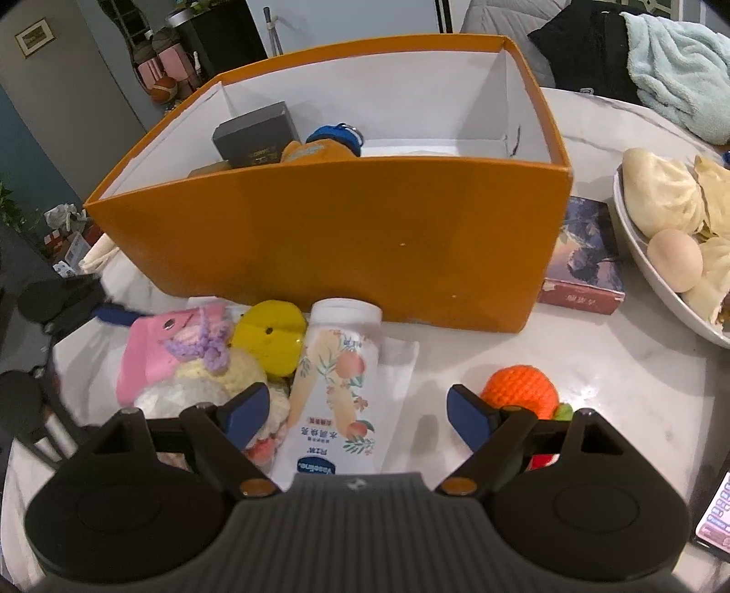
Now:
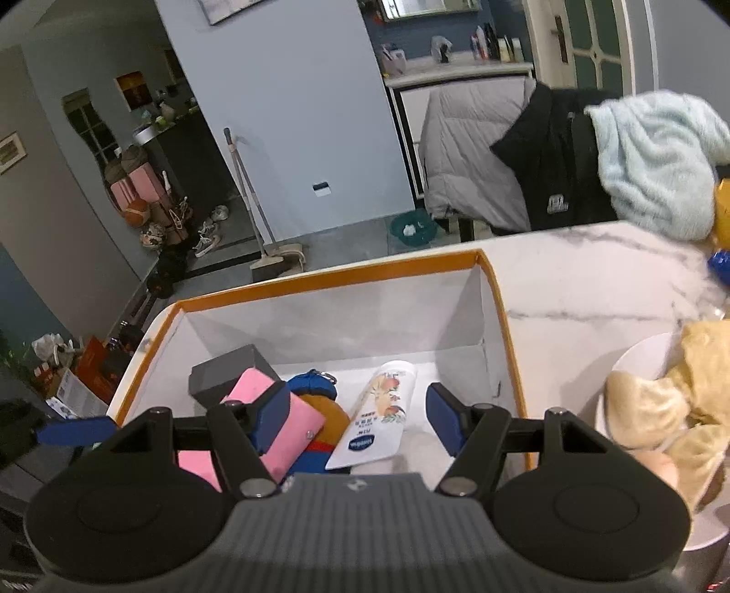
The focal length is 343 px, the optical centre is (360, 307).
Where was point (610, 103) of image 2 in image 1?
[645, 16]
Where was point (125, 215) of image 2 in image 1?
[151, 92]
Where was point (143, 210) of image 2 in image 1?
[170, 86]
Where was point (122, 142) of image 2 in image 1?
[155, 24]
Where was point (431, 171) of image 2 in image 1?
hidden
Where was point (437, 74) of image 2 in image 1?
out of view
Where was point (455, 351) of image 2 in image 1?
[477, 142]
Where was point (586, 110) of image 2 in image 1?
[622, 13]
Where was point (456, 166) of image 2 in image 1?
hidden
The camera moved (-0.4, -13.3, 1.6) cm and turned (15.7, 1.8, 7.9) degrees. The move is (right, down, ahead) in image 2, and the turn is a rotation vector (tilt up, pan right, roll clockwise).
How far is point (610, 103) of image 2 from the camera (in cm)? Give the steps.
Same point in image 1: (645, 16)
Lens distortion: too large to triangulate
Depth: about 36.5 cm
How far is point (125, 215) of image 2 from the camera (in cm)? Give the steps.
Same point in image 1: (151, 92)
Lens distortion: too large to triangulate
Depth: about 205.7 cm
